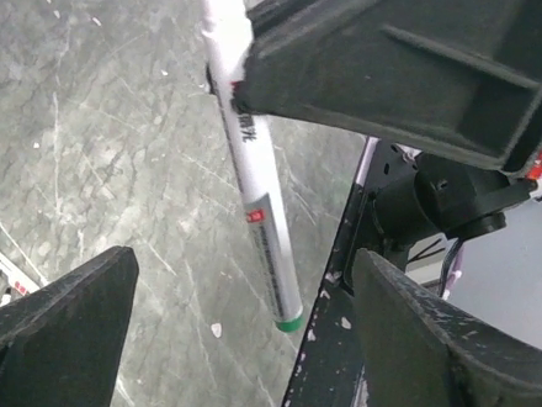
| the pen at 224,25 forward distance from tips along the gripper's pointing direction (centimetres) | 1.2 |
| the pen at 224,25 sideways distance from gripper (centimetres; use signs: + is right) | -0.2 |
